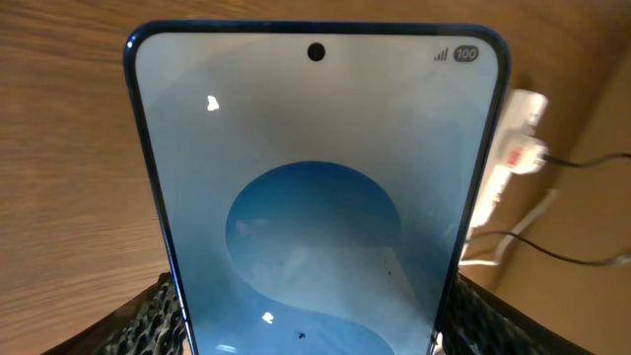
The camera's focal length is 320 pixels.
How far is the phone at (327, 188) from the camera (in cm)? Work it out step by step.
Real size ≈ 7.3 cm
Edge pixels: (152, 186), (475, 191)
Size in the image = √((475 - 152)² + (191 - 186)²) = 323 px
Distance = focal length · real size / size in the image = 320 · 7.3 / 323 = 7.2 cm
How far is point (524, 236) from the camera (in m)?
0.77
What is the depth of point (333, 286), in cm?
8.3
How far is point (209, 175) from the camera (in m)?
0.07
